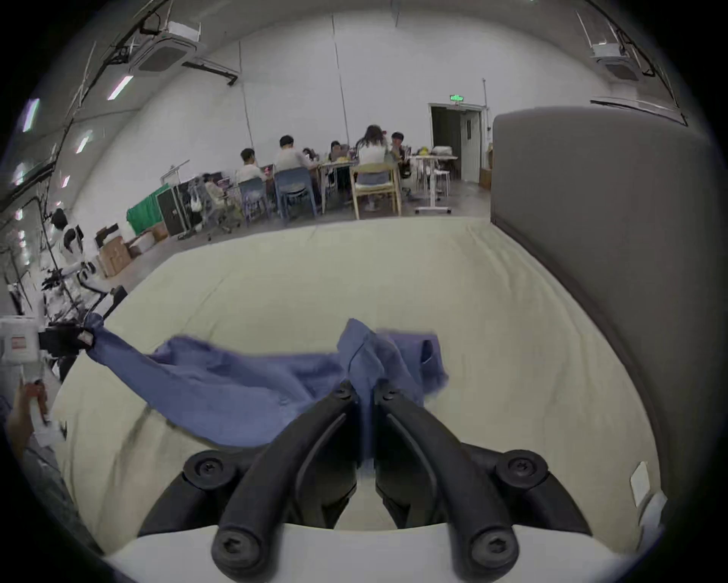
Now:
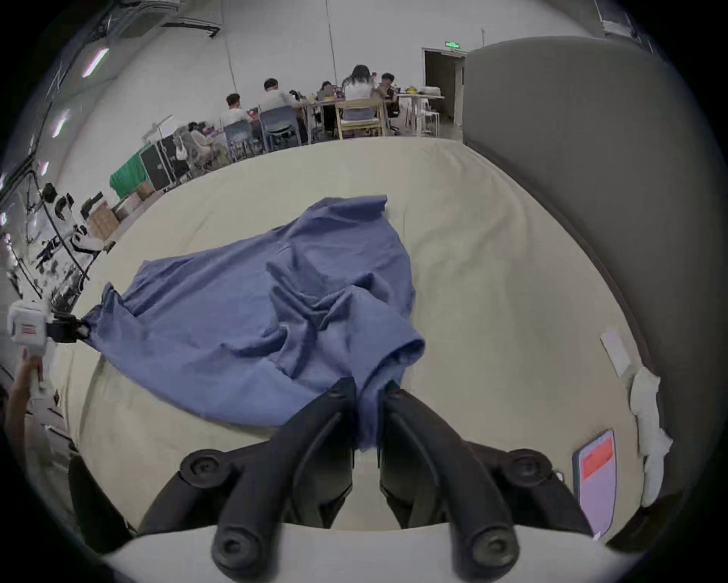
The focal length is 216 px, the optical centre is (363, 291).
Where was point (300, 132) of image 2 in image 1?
[314, 192]
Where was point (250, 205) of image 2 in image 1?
[261, 330]
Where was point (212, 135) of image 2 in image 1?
[226, 187]
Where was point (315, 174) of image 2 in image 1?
[339, 286]
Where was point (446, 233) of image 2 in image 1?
[510, 413]
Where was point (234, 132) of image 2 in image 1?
[249, 189]
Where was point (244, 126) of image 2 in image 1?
[258, 184]
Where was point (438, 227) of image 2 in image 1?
[502, 404]
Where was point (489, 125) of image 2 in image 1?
[528, 209]
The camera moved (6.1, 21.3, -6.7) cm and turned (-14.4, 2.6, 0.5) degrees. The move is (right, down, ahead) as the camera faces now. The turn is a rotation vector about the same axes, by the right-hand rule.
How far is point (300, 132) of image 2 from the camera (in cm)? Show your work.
In image 1: (314, 192)
Lens distortion: too large to triangulate
Estimated depth ≈ 236.2 cm
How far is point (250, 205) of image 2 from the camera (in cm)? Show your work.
In image 1: (261, 330)
Lens distortion: too large to triangulate
Estimated depth ≈ 50.8 cm
